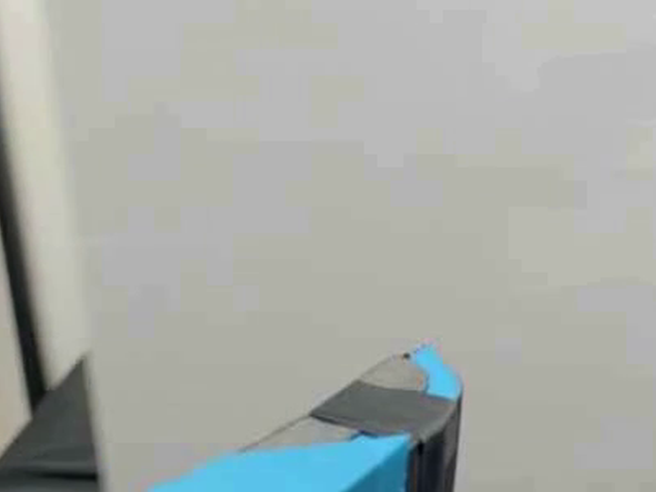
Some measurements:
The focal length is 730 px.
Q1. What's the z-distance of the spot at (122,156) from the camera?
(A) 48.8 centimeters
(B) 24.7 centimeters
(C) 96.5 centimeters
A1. B

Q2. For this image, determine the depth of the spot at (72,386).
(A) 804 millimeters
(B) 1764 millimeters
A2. A

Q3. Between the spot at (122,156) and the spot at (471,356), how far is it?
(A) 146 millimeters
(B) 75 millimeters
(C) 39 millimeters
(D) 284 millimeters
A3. A

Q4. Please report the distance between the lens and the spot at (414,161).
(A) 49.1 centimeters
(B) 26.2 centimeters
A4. B

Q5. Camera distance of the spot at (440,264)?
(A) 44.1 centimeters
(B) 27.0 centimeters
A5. B

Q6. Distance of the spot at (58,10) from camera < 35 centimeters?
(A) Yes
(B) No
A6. A

